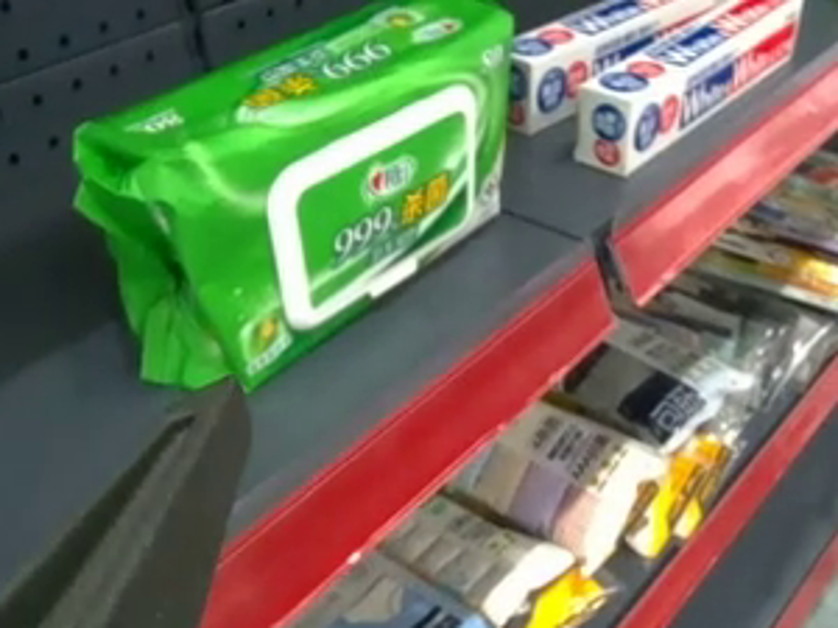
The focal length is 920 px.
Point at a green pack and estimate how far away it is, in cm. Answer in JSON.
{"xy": [314, 180], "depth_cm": 34.2}
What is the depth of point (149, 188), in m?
0.308
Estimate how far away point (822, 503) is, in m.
1.362
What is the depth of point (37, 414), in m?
0.373
